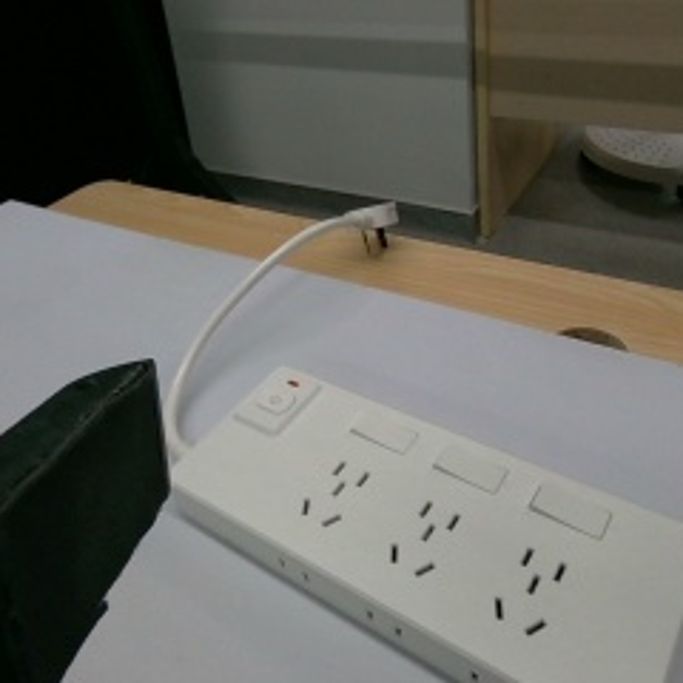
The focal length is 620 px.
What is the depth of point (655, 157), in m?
1.63
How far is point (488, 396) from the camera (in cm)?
33.0
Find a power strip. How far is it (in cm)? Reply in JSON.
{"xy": [431, 547], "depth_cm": 23.7}
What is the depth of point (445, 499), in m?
0.25
